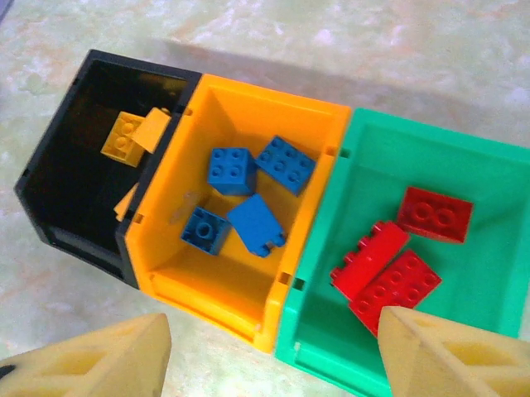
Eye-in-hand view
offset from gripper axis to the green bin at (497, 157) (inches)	right 5.4, then up 0.6
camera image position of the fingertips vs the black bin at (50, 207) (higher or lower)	lower
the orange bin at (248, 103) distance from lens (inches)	9.9
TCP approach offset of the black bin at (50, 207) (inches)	7.5
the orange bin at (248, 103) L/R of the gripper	left
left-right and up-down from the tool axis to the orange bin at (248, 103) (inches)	left 0.6, then up 1.3
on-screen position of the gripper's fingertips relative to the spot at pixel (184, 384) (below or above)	above
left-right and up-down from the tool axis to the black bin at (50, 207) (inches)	left 7.9, then down 2.2
